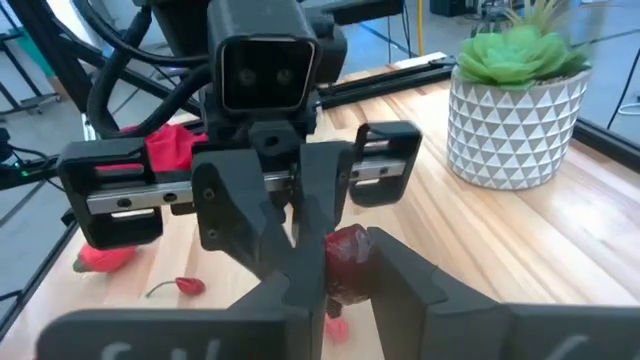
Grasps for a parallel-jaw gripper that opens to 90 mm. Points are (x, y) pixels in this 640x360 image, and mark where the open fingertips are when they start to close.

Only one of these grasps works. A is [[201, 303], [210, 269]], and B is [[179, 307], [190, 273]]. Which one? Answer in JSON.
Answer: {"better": "B", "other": "slips"}

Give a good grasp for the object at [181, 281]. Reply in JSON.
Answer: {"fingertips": [[188, 302], [194, 275]]}

